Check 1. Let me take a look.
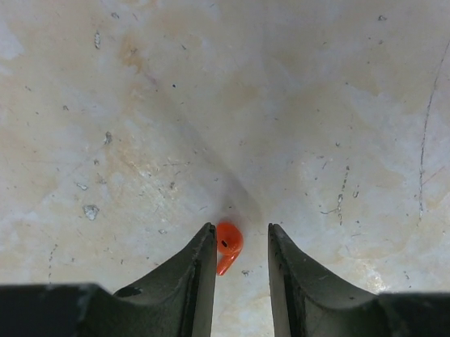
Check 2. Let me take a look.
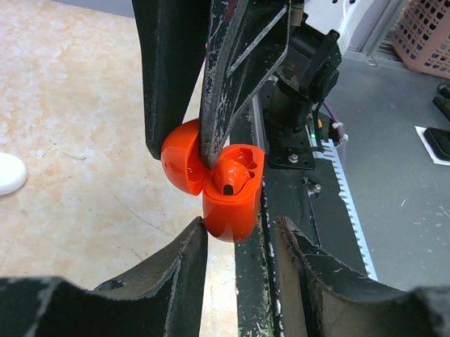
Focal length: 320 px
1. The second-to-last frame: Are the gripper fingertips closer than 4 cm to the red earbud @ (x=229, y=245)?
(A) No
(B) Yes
B
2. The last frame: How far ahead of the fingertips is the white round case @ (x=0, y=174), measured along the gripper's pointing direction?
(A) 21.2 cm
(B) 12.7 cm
B
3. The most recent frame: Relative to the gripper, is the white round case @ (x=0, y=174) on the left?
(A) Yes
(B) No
A
